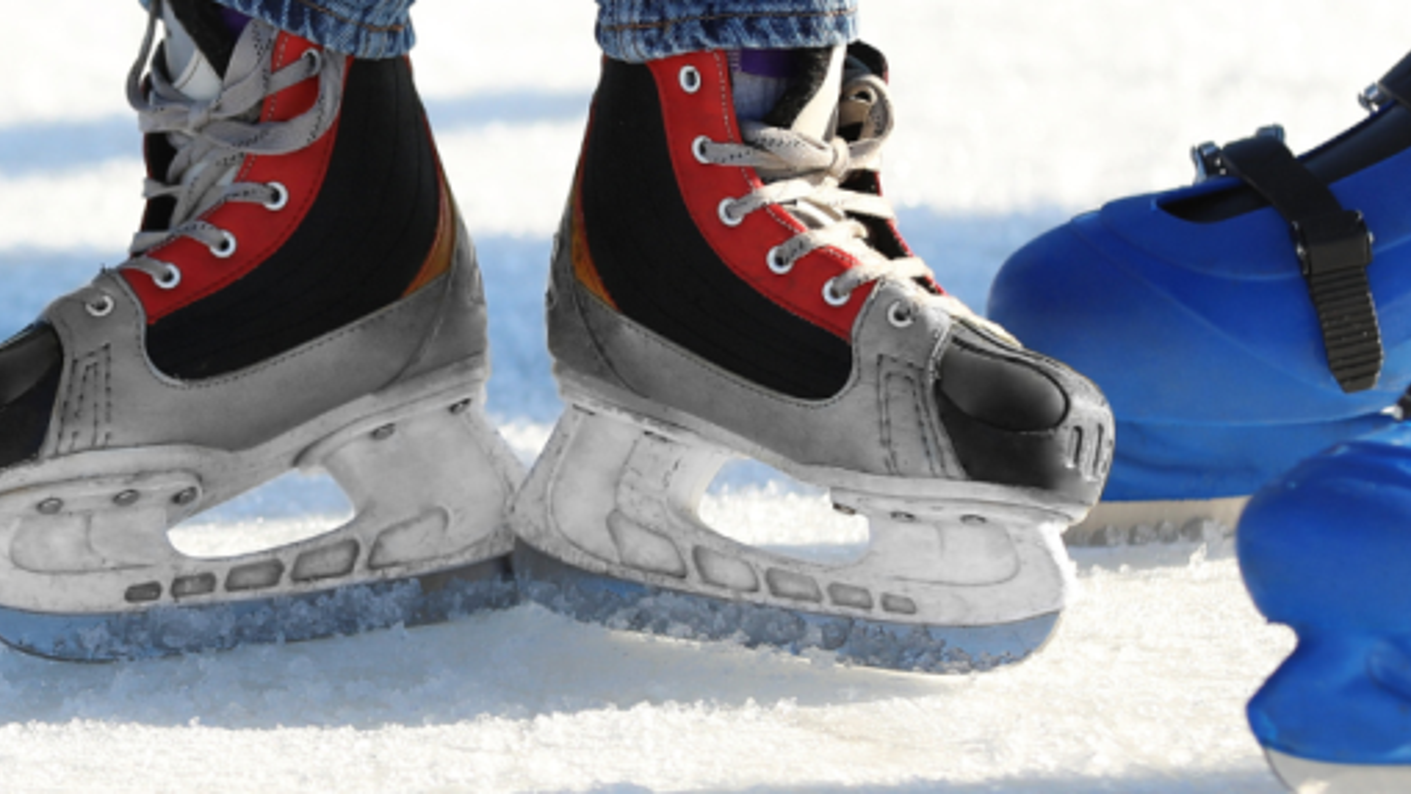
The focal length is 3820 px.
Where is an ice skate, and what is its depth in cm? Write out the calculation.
Location: (789, 383)
Endpoints: (604, 65), (961, 668)
Apparent size = sqrt((961 - 604)**2 + (668 - 65)**2) = 701 px
Real size ~ 24.2 cm
Distance from the camera = focal length * real size / apparent size = 3820 * 24.2 / 701 = 131.9 cm
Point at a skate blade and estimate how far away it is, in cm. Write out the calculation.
Location: (776, 623)
Endpoints: (524, 587), (1036, 648)
Apparent size = sqrt((1036 - 524)**2 + (648 - 587)**2) = 516 px
Real size ~ 17.7 cm
Distance from the camera = focal length * real size / apparent size = 3820 * 17.7 / 516 = 131.0 cm
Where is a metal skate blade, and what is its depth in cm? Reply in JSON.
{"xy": [253, 618], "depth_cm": 133.6}
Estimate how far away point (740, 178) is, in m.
1.320
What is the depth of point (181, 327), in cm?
133.4
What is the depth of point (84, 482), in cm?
131.9
